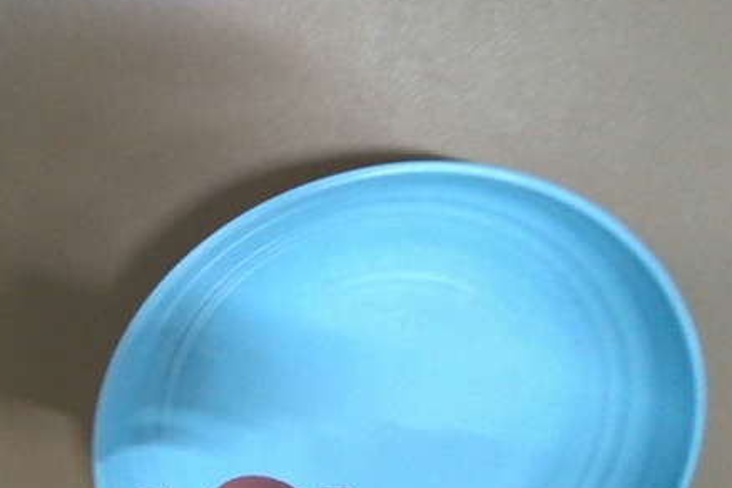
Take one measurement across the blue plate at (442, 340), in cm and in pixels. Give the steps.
True size ≈ 18.4 cm
Opposite edges: (134, 320), (703, 424)
Apparent size = √((703 - 134)² + (424 - 320)²) = 578 px
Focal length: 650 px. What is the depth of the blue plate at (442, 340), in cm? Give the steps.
Depth = focal length × true size / apparent size = 650 × 18.4 / 578 = 20.7 cm
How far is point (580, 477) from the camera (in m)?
0.24
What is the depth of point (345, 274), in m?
0.21
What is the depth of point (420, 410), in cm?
22.6
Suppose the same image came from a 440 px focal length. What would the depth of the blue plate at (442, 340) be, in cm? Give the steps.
Depth = focal length × true size / apparent size = 440 × 18.4 / 578 = 14.0 cm
